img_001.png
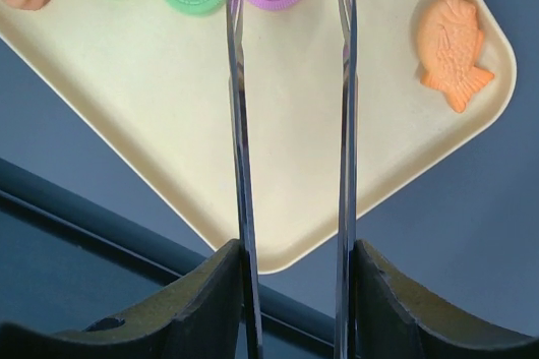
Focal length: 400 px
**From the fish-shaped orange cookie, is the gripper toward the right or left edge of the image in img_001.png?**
Left

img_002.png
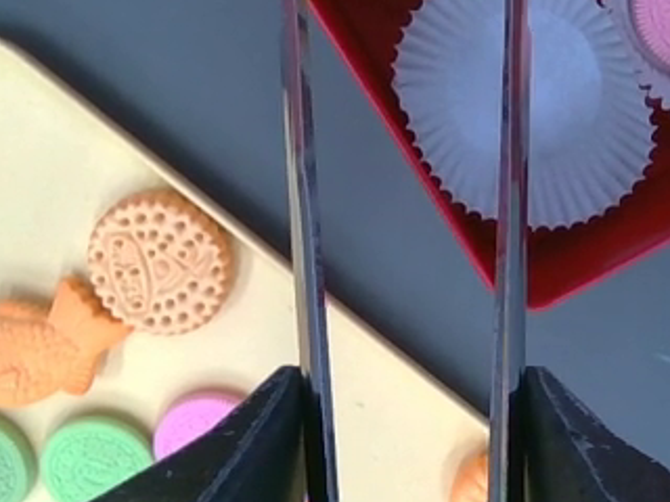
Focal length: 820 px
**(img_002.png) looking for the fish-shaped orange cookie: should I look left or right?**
Left

